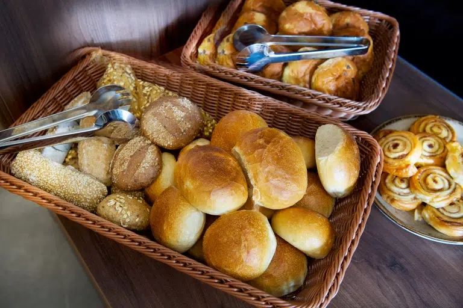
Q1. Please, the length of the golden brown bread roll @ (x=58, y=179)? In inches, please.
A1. 5 in

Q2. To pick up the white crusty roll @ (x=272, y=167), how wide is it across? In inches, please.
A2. 3 in

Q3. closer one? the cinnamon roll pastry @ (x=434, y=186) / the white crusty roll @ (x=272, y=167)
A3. the white crusty roll

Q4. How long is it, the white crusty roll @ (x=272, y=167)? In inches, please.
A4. 4 in

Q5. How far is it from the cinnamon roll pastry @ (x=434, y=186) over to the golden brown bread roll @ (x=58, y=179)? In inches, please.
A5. 19 in

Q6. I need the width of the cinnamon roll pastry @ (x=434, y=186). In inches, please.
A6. 3 in

